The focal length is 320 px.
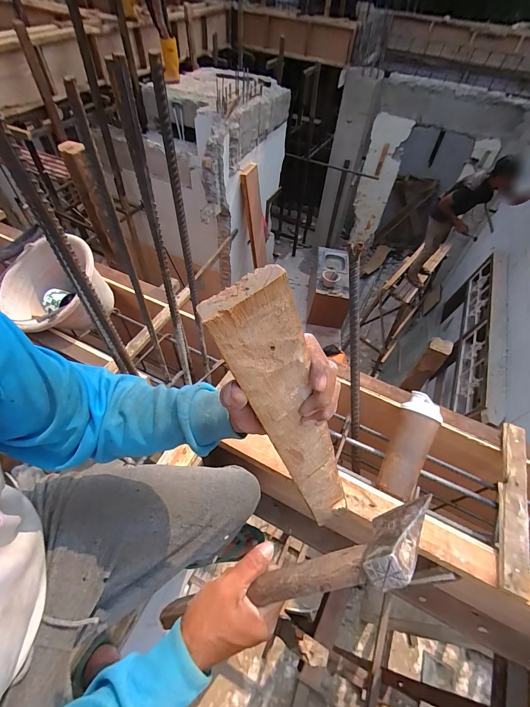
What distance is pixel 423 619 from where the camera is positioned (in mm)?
2075

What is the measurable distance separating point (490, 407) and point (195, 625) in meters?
2.376

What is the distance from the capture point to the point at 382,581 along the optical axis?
0.728 ft

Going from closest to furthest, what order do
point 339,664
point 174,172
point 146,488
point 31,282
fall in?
point 174,172, point 146,488, point 31,282, point 339,664

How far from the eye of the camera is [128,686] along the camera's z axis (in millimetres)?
274

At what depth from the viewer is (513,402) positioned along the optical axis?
77.62 inches

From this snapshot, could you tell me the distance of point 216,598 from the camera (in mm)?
300

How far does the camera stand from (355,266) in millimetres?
577

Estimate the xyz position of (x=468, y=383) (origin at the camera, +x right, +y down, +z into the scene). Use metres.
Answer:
(1.545, 0.227, 2.401)

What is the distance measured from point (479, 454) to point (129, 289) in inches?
39.62

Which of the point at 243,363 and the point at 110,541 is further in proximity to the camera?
the point at 110,541

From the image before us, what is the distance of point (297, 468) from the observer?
14.21 inches

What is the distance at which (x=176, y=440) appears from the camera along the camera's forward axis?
0.366 meters

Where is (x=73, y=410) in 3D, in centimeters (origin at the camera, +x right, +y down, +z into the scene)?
(-21.6, 6.4, 35.8)

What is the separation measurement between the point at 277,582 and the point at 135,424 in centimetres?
21.8

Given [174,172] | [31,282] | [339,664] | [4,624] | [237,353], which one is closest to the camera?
[237,353]

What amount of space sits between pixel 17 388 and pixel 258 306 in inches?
10.36

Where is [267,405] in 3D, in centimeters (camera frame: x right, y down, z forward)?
(0.2, 4.2, 25.6)

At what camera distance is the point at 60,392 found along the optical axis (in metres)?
0.335

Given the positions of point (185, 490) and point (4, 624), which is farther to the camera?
point (185, 490)

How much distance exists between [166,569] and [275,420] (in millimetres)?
408

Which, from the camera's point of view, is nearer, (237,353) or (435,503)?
(237,353)

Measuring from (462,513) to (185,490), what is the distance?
73.5 centimetres
